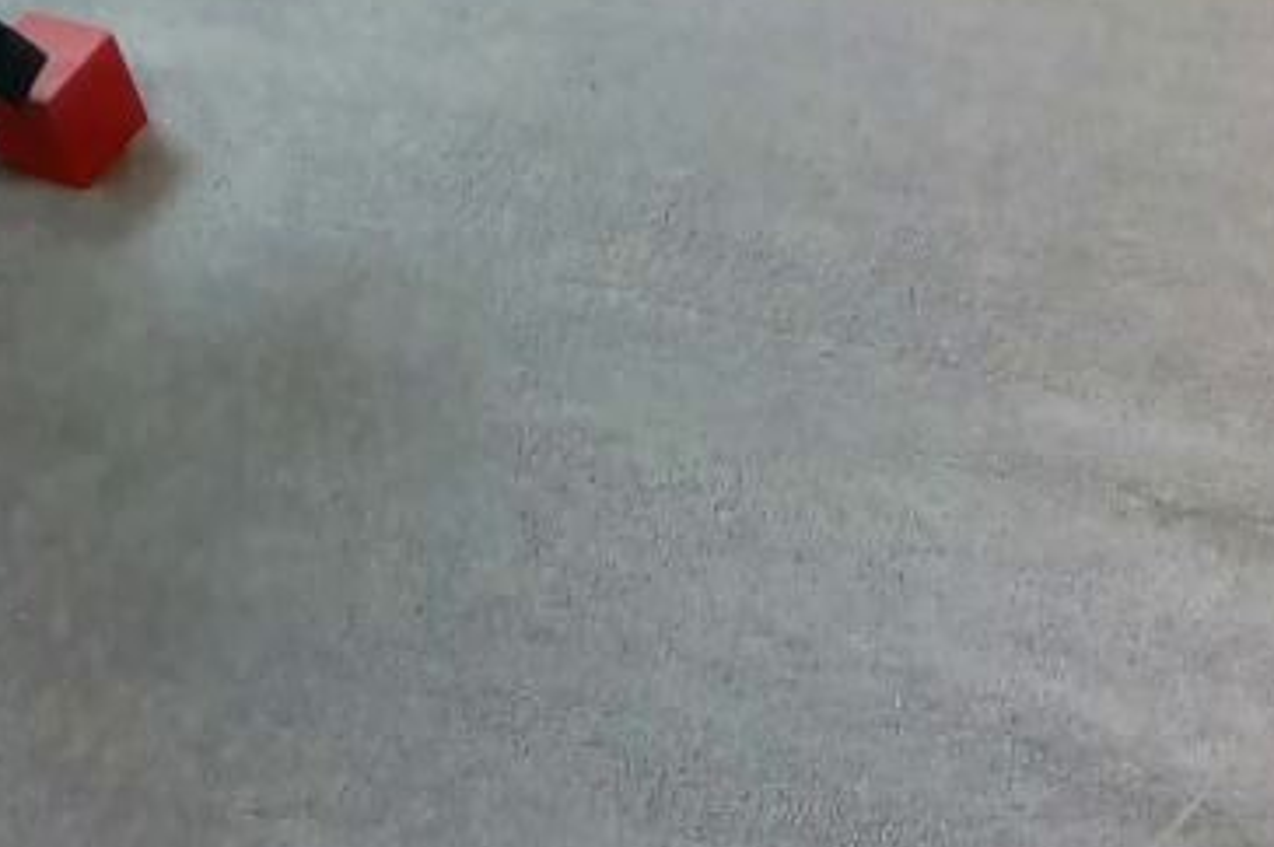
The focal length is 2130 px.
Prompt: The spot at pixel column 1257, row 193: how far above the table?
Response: 0 mm.

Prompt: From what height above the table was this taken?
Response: 438 mm.

